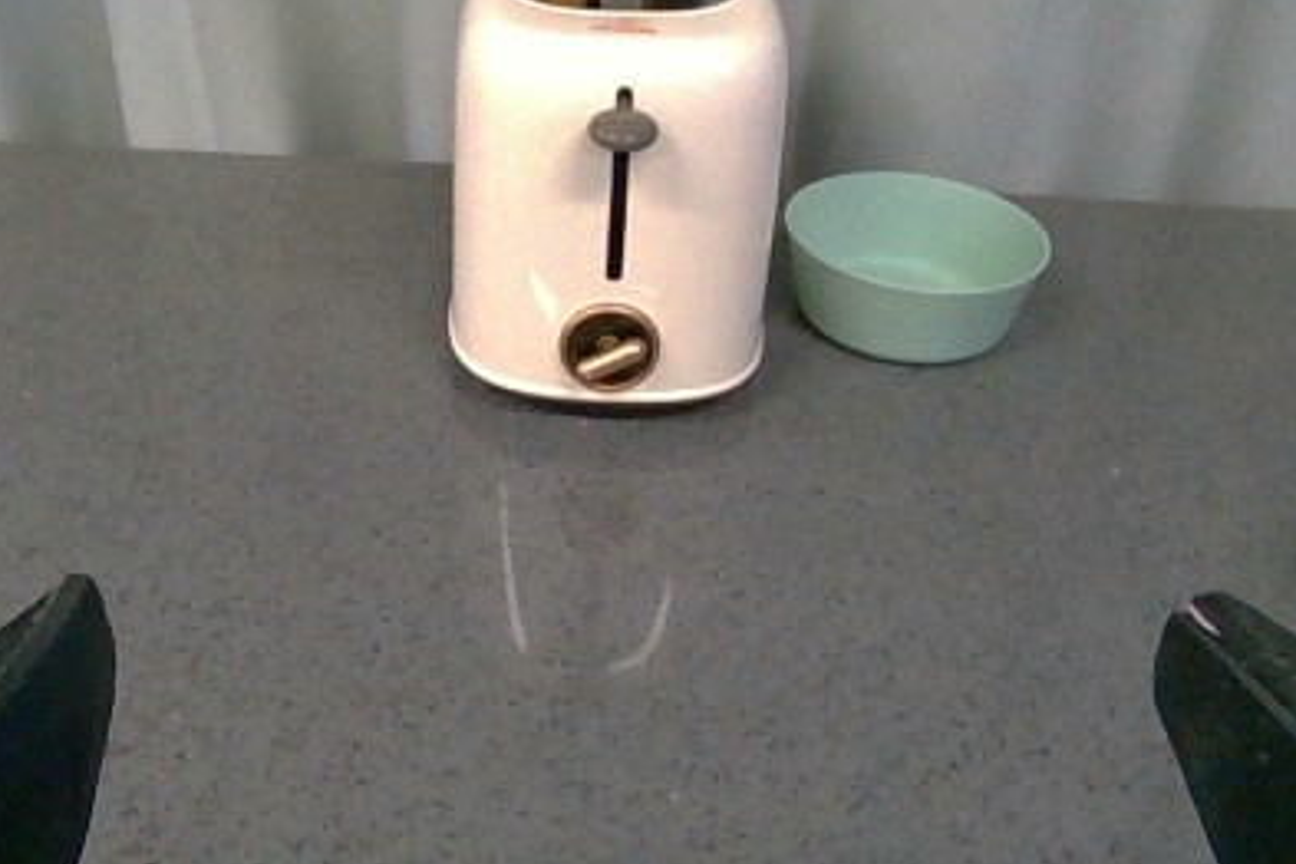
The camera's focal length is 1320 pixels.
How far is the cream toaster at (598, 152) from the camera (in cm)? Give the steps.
Real size ≈ 12.3 cm
Edge pixels: (457, 146), (780, 160)
Size in pixels = √((780 - 457)² + (160 - 146)²) = 323 px
Distance from the camera = focal length × real size / size in pixels = 1320 × 12.3 / 323 = 50.3 cm
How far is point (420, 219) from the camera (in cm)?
72.6
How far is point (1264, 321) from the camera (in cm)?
63.6
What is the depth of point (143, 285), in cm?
65.9
